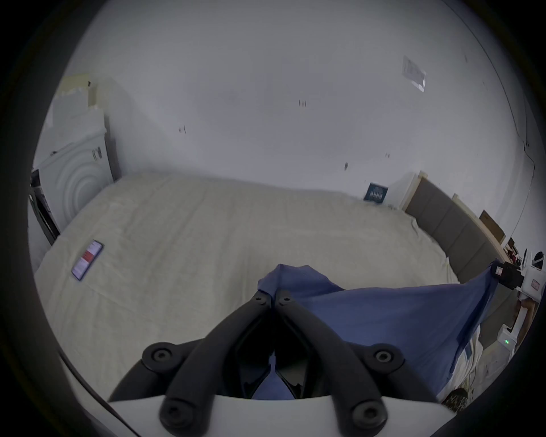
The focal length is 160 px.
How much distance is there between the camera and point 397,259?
53.5 cm

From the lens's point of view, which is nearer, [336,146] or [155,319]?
[155,319]

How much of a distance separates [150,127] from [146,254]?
832 millimetres

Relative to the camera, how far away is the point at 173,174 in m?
0.845

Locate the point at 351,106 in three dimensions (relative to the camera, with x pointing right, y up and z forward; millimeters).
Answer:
(425, 607, 668)

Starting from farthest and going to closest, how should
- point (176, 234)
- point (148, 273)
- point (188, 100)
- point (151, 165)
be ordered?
point (151, 165) > point (188, 100) > point (176, 234) > point (148, 273)

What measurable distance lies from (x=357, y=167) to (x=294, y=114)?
1.626ft

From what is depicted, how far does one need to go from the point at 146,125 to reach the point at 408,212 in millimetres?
1861

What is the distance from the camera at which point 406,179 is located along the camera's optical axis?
2.963ft

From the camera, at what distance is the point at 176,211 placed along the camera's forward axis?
0.567 m

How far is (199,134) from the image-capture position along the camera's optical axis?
0.764m

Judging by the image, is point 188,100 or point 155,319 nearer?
point 155,319

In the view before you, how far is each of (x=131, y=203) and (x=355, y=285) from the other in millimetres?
953

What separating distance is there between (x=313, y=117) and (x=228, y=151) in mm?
498

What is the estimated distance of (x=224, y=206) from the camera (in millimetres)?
646

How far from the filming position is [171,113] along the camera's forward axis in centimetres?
67.0

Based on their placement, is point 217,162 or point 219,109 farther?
point 217,162

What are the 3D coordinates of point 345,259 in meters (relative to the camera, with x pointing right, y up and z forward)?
(0.248, -0.141, 0.513)

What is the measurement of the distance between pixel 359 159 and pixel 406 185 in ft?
1.649

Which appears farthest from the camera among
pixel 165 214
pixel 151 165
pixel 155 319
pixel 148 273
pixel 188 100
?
pixel 151 165

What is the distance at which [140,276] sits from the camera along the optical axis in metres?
0.326

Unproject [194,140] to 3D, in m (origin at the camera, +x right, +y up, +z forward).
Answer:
(-0.454, 0.449, 0.781)

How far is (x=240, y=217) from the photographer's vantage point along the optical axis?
607 mm
